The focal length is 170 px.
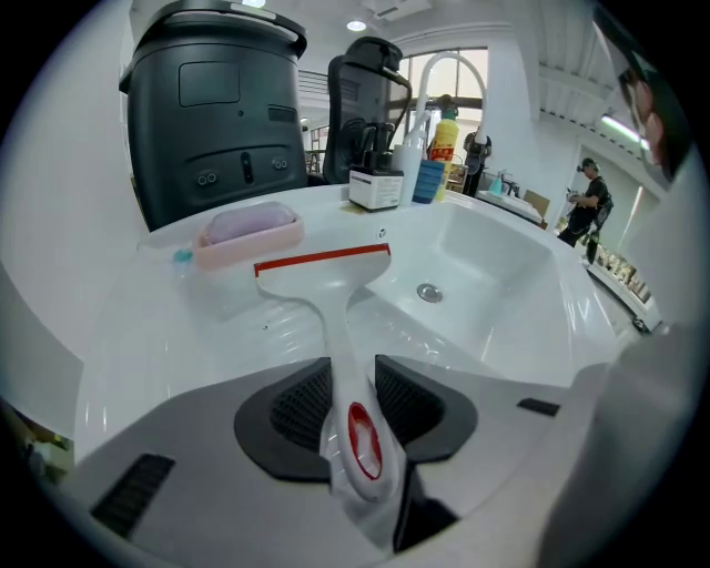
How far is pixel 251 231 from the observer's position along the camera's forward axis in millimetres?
147

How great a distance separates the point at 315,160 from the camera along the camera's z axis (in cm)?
343.3

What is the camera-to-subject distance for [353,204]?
0.904 feet

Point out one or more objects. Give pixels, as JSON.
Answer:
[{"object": "squeegee", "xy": [332, 298]}]

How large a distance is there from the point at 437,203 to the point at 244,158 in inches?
20.20

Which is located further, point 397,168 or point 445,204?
point 445,204

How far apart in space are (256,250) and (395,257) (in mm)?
261

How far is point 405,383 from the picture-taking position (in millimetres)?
72

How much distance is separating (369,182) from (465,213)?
307mm

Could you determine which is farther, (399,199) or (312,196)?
(399,199)

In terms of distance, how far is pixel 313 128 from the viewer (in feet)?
11.584

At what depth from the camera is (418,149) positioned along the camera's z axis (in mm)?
247

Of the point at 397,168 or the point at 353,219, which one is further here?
the point at 397,168

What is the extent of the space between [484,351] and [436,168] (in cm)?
35.6

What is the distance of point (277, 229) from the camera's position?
0.155 meters

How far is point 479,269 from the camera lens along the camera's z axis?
0.379 metres

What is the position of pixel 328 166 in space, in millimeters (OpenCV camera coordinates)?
(-116, -519, 670)

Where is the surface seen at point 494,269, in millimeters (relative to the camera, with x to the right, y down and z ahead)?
(354, -30, 352)
